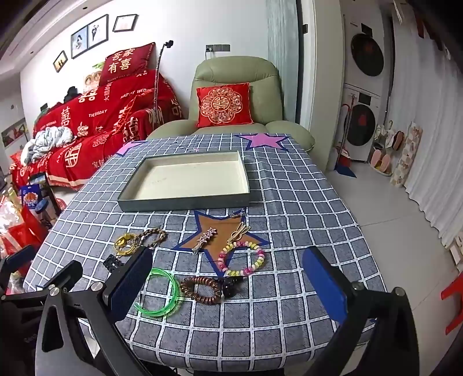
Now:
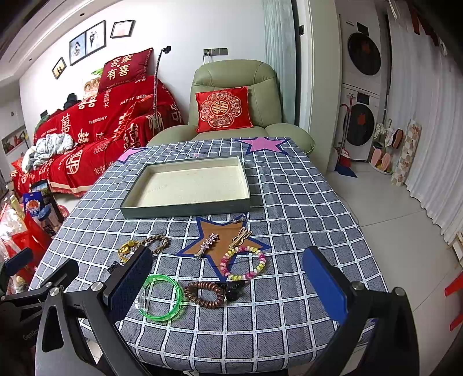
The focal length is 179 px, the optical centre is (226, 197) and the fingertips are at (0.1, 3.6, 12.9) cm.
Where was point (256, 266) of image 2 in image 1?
[254, 262]
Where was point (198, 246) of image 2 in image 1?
[195, 240]
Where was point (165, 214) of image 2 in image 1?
[163, 208]
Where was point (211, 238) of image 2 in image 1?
[209, 232]
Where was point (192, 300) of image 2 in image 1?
[188, 295]
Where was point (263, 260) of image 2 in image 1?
[261, 256]
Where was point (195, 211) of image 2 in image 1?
[193, 205]
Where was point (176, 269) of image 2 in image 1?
[173, 264]
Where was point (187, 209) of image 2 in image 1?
[185, 203]
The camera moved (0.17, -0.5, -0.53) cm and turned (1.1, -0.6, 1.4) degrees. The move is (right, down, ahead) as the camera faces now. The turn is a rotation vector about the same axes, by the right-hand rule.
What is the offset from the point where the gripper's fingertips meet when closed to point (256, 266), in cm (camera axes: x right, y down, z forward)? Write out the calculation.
In image 1: (254, 262)
Lens distortion: small
With the camera's turn undone = (254, 262) rotated by (-1.1, 0.6, -1.4) degrees = (258, 265)
Parallax in x = 258 - 256 = 2 px, too small to triangulate
Depth ~ 26.9 cm
Right of the camera ~ 4.7 cm
Down from the camera ~ 11.1 cm
Offset = (right, down, depth) - fingertips = (4.7, 11.1, 26.9) - (0.1, 3.6, 12.9) = (4.6, 7.5, 14.0) cm
Between the fingers? no
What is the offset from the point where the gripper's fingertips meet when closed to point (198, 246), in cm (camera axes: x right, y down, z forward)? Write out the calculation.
In image 1: (195, 240)
Lens distortion: small
With the camera's turn undone = (195, 240) rotated by (-1.1, 0.6, -1.4) degrees = (198, 244)
Parallax in y = 244 - 246 = -2 px, too small to triangulate
Depth ~ 30.7 cm
Right of the camera ~ -5.1 cm
Down from the camera ~ 8.7 cm
Offset = (right, down, depth) - fingertips = (-5.1, 8.7, 30.7) - (0.1, 3.6, 12.9) = (-5.2, 5.1, 17.8) cm
Between the fingers? no
